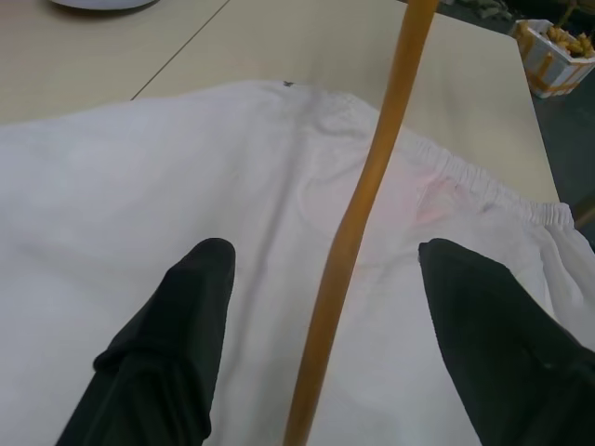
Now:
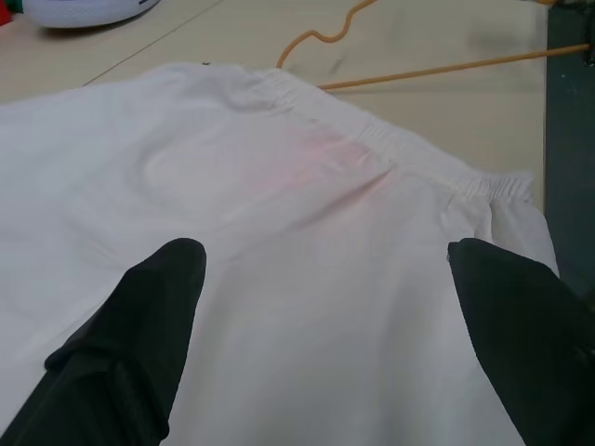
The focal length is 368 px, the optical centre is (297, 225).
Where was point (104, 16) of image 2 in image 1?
[128, 0]
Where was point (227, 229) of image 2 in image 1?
[378, 261]
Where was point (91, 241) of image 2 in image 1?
[265, 279]
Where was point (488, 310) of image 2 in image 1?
on the gripper
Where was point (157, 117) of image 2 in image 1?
[260, 141]
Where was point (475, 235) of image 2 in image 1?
[548, 257]
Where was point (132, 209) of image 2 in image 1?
[287, 244]
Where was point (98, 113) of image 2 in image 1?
[193, 133]
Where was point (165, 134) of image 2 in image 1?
[277, 161]
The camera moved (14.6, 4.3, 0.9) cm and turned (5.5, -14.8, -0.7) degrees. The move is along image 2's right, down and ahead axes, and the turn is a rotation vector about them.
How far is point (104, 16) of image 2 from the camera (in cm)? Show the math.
Match in image 1: (128, 0)
Lens distortion: small
With the camera's turn undone = (128, 0) rotated by (-5.5, 14.8, 0.7) degrees = (240, 59)
Shift in x = 240 - 104 = 136 px
Pixels from centre = 240 - 297 = -57 px
Depth = (focal length · move right - pixels from centre · move ahead) / shift = (368 · 14.6 - (-57) · 0.9) / 136 = (5372.8 - (-51.3)) / 136 = 5424.1 / 136 = 39.9 cm
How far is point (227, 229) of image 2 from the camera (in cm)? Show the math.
Match in image 1: (378, 261)
Lens distortion: small
With the camera's turn undone = (378, 261) rotated by (-5.5, 14.8, 0.7) degrees = (488, 304)
Shift in x = 488 - 227 = 261 px
Pixels from centre = 488 - 297 = 191 px
Depth = (focal length · move right - pixels from centre · move ahead) / shift = (368 · 14.6 - 191 · 0.9) / 261 = (5372.8 - 171.9) / 261 = 5200.9 / 261 = 19.9 cm
